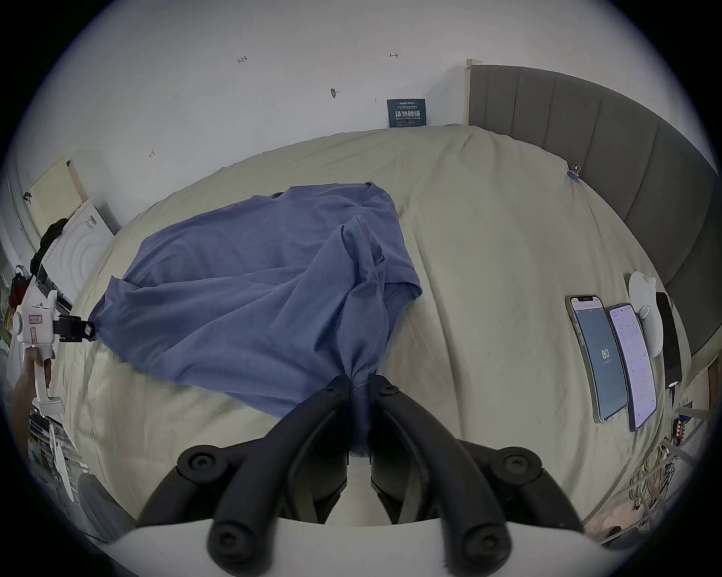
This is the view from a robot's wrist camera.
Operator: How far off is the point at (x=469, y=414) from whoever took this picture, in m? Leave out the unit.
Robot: 0.130
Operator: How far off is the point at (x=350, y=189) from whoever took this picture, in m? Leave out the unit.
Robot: 0.270
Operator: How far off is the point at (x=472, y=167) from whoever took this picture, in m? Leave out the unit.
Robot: 0.348
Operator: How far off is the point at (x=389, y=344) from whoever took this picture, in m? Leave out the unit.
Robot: 0.174
